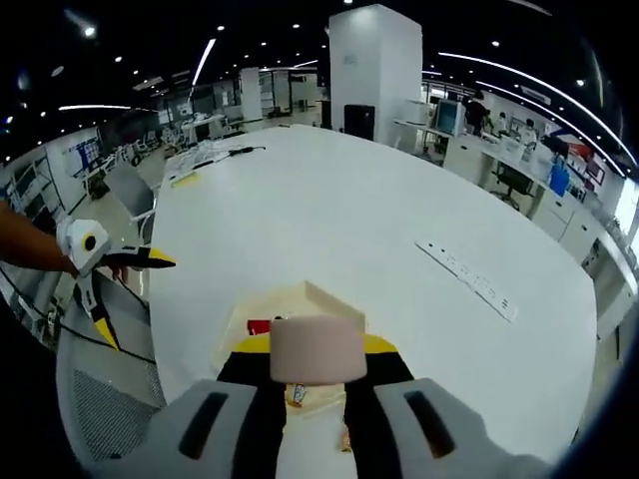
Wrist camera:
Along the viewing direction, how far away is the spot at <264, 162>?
Approx. 89.6cm.
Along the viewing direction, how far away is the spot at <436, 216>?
Approx. 53.7cm.
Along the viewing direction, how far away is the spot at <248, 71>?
Approx. 428.5cm.
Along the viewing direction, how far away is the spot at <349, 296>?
Approx. 35.2cm.
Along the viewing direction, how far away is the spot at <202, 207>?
Approx. 60.8cm.
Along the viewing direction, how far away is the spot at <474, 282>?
Approx. 35.0cm.
